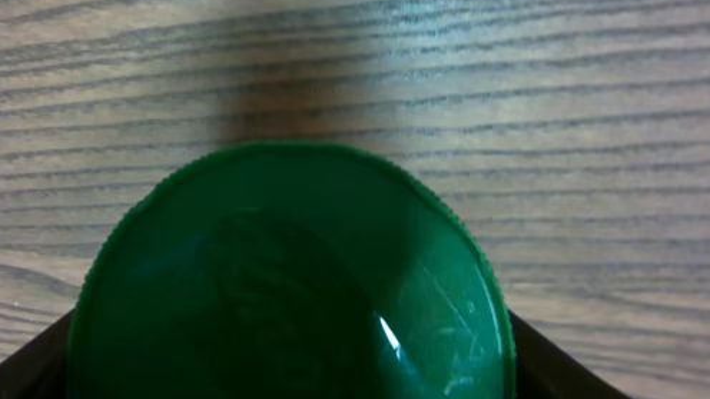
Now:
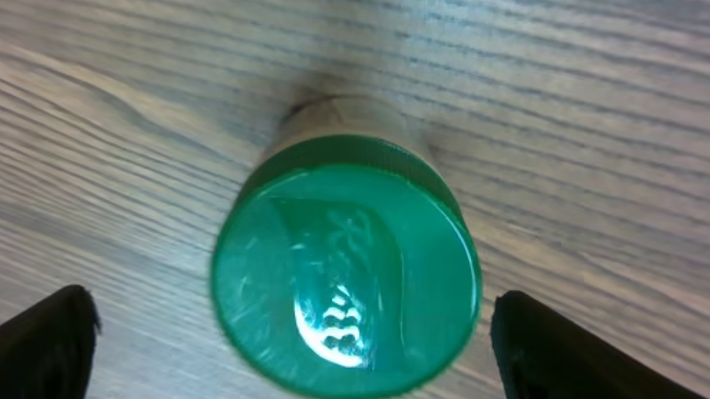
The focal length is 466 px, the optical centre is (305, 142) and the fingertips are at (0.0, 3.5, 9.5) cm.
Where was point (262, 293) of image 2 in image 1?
out of view
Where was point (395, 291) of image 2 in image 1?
out of view
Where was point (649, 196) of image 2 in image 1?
[666, 205]
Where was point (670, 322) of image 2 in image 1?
out of view
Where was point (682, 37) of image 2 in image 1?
[631, 17]
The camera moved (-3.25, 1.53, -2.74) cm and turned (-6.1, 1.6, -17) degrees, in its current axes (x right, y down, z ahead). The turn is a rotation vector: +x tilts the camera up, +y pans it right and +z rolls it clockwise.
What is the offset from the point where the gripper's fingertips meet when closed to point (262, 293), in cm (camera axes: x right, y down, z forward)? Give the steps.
Same point in image 1: out of view, so can't triangulate
Depth by eye ≈ 11.1 cm
Right of the camera = (x − centre x) × depth ÷ focal length = (262 − 305) × 11.1 ÷ 466 = -1.0 cm
Down from the camera = (y − centre y) × depth ÷ focal length = (293 − 142) × 11.1 ÷ 466 = 3.6 cm
Offset = (right, down, depth) − fingertips = (-1.0, 3.6, 11.1) − (0.0, 3.5, 9.5) = (-1.0, 0.1, 1.6) cm
Would the fingertips close on that exact spot? maybe
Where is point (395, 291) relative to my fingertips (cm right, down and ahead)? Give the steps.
Same point in image 1: out of view, so can't triangulate
Depth by eye ≈ 11.0 cm
Right of the camera = (x − centre x) × depth ÷ focal length = (395 − 305) × 11.0 ÷ 466 = 2.1 cm
Down from the camera = (y − centre y) × depth ÷ focal length = (291 − 142) × 11.0 ÷ 466 = 3.5 cm
Offset = (right, down, depth) − fingertips = (2.1, 3.5, 11.0) − (0.0, 3.5, 9.5) = (2.1, 0.0, 1.5) cm
Would the fingertips close on that exact spot? maybe
